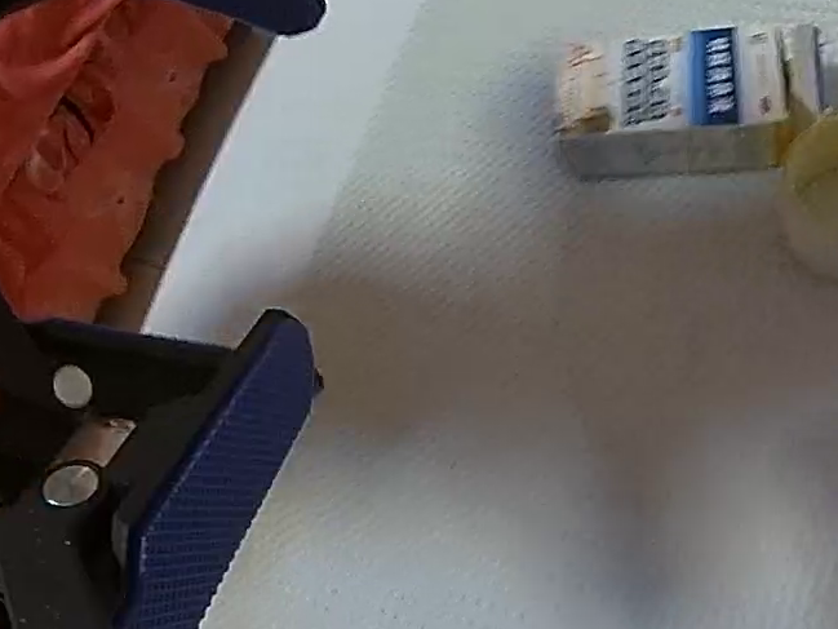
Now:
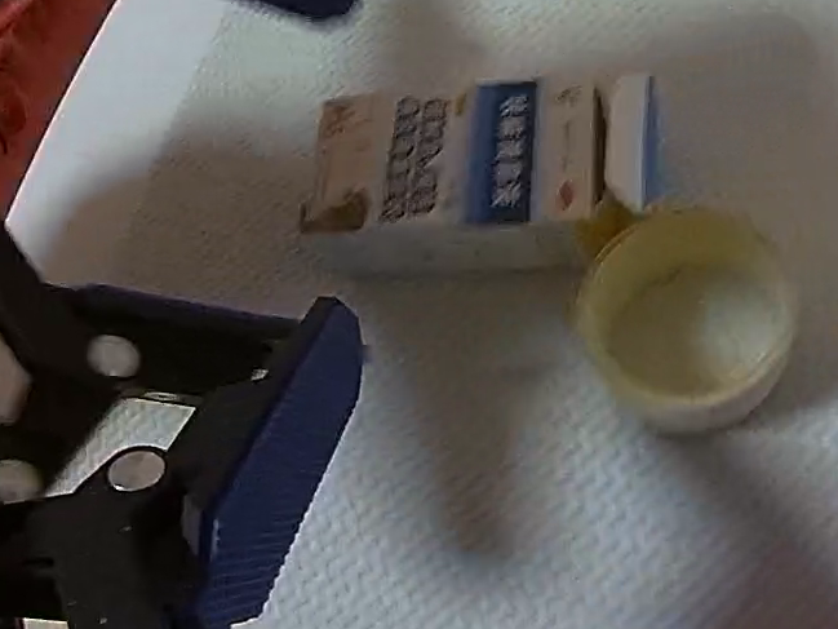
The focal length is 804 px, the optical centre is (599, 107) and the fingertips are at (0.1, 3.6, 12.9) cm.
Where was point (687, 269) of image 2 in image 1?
out of view
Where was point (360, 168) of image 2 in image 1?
[602, 89]
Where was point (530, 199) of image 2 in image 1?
[738, 108]
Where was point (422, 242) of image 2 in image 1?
[653, 143]
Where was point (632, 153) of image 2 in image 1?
[808, 76]
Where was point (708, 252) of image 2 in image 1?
out of view
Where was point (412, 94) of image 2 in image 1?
[635, 38]
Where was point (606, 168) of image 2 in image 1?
[792, 86]
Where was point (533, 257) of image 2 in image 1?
[730, 160]
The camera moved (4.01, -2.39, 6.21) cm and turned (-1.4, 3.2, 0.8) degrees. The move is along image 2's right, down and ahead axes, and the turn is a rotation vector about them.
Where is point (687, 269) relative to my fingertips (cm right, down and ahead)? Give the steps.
Same point in image 1: out of view, so can't triangulate
Depth by eye: about 16.4 cm
Right of the camera = (x - centre x) * depth / focal length = (687 - 599) * 16.4 / 804 = 1.8 cm
Down from the camera = (y - centre y) * depth / focal length = (269 - 107) * 16.4 / 804 = 3.3 cm
From the fingertips = (right, down, depth) - fingertips = (1.8, 3.3, 16.4) - (0.1, 3.6, 12.9) = (1.7, -0.3, 3.5) cm
Between the fingers? no
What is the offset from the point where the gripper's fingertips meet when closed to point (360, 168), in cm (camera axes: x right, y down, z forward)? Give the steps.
Same point in image 1: (602, 89)
Lens distortion: small
Without the rotation = (602, 89) rotated by (1.4, -3.2, -0.8) degrees = (557, 70)
Disparity in x = 557 - 360 = 197 px
Pixels from centre = 557 - 599 = -42 px
Depth = (focal length * move right - pixels from centre * move ahead) / disparity = (804 * 4.01 - (-42) * 6.21) / 197 = (3224.04 - (-260.82)) / 197 = 3484.86 / 197 = 17.7 cm
Right of the camera = (x - centre x) * depth / focal length = (360 - 599) * 17.7 / 804 = -5.3 cm
Down from the camera = (y - centre y) * depth / focal length = (168 - 107) * 17.7 / 804 = 1.3 cm
From the fingertips = (right, down, depth) - fingertips = (-5.3, 1.3, 17.7) - (0.1, 3.6, 12.9) = (-5.4, -2.3, 4.8) cm
Between the fingers? no
